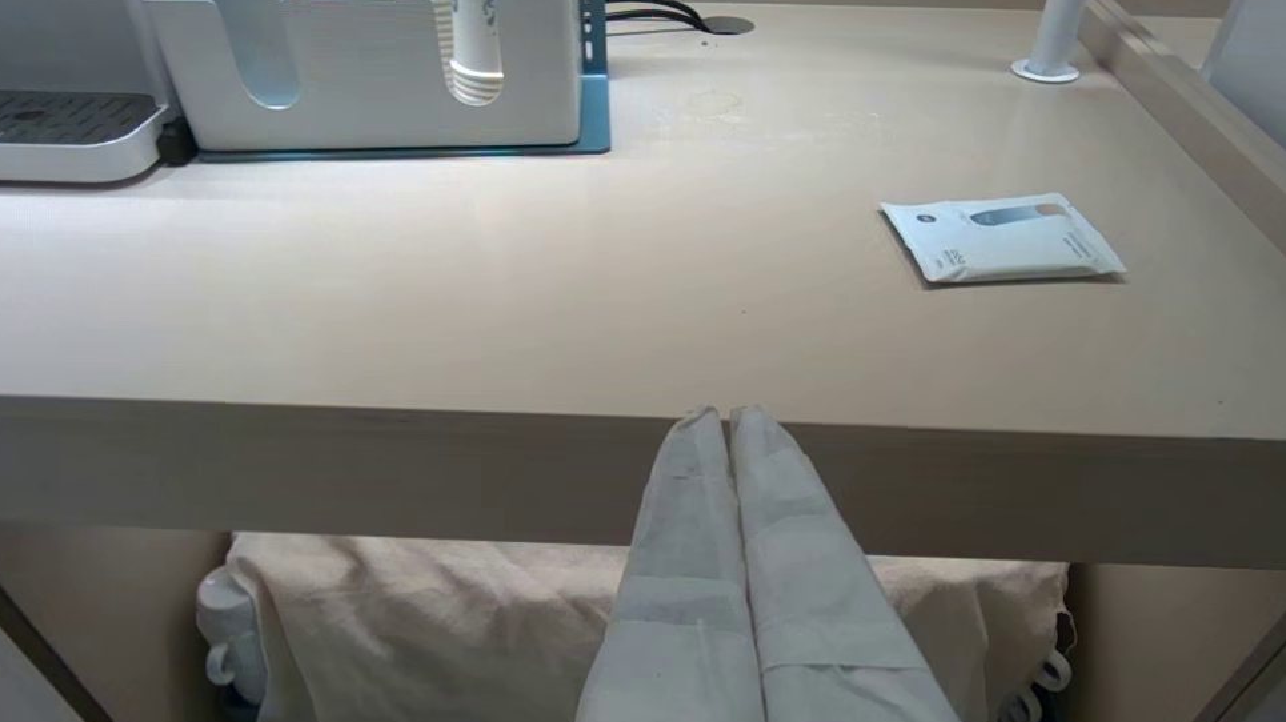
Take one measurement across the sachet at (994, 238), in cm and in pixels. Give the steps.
True size ≈ 12.3 cm
Opposite edges: (903, 244), (1100, 233)
Size in pixels = √((1100 − 903)² + (244 − 233)²) = 197 px
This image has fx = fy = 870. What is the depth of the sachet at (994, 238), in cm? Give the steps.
Depth = focal length × true size / size in pixels = 870 × 12.3 / 197 = 54.3 cm
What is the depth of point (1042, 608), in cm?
72.5
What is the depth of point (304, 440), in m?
0.438
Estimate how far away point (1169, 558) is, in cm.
48.2
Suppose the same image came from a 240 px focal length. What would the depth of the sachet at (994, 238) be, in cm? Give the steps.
Depth = focal length × true size / size in pixels = 240 × 12.3 / 197 = 15.0 cm
